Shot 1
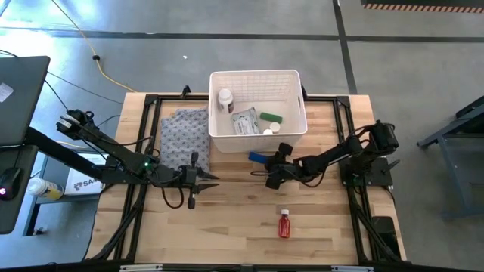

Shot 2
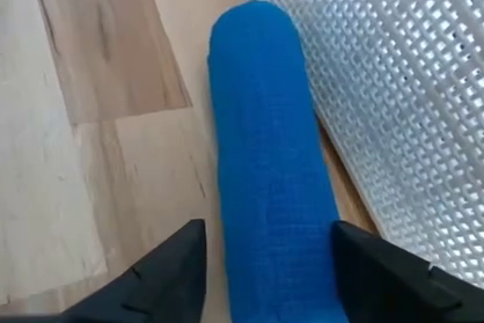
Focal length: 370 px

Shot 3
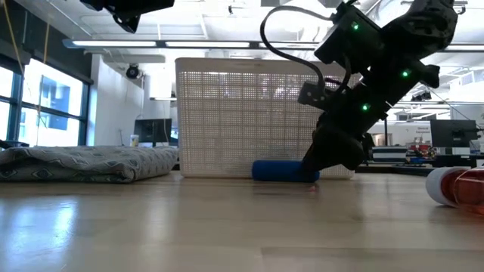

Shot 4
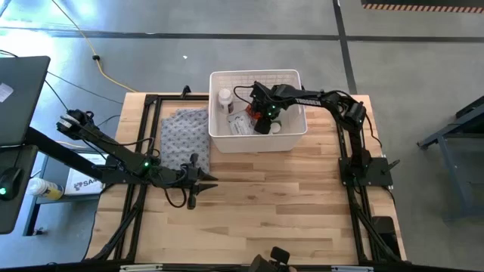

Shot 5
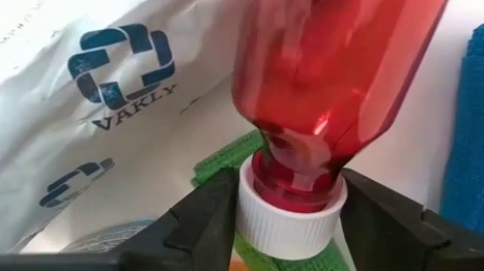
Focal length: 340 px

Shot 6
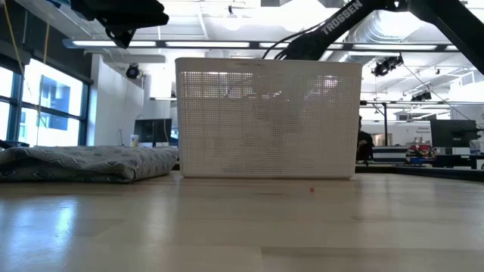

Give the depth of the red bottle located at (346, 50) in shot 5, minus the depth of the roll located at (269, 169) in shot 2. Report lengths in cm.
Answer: -4.8 centimetres
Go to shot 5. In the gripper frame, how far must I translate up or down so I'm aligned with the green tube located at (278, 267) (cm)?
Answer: 3.0 centimetres down
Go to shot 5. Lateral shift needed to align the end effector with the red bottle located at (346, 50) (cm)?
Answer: 0.7 centimetres right
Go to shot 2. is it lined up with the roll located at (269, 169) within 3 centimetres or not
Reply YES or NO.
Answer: YES
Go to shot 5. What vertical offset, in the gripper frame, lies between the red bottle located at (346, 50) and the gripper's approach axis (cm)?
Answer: 4.7 centimetres up
